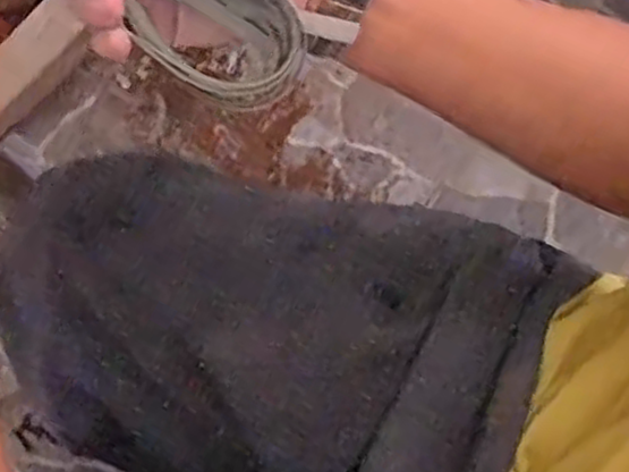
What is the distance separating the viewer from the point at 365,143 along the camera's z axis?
635 mm

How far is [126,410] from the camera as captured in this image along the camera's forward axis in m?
0.45

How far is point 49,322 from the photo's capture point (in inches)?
17.98

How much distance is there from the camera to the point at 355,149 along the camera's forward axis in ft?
2.08

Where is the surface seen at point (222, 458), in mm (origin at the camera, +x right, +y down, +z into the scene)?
(-53, 122, 457)

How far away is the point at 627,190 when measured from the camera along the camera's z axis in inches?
16.39

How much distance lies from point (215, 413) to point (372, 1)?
0.25 metres

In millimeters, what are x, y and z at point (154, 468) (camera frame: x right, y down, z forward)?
(-89, 126, 445)

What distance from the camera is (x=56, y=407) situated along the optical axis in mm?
442

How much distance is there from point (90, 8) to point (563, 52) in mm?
223

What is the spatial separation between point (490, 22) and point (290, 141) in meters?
0.27

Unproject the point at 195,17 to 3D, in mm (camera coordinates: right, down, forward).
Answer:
(-55, -100, 352)

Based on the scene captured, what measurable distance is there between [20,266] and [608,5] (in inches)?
17.90

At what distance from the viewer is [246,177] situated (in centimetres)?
61.7

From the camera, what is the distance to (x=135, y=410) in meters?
0.45

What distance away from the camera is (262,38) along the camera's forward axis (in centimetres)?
35.4
